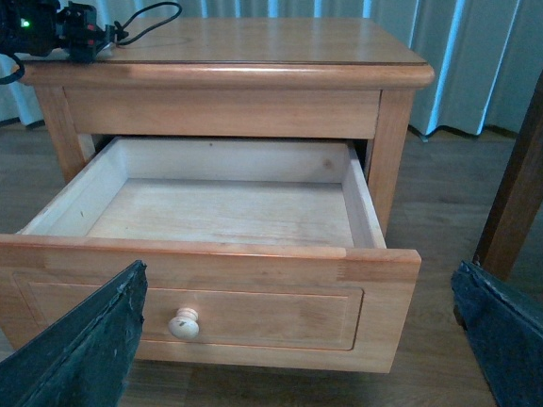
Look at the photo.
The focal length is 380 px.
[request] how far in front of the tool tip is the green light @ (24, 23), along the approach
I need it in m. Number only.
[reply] 0.319
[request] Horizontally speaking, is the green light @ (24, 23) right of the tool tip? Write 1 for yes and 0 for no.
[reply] 0
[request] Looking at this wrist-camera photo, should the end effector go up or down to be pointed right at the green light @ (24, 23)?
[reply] up
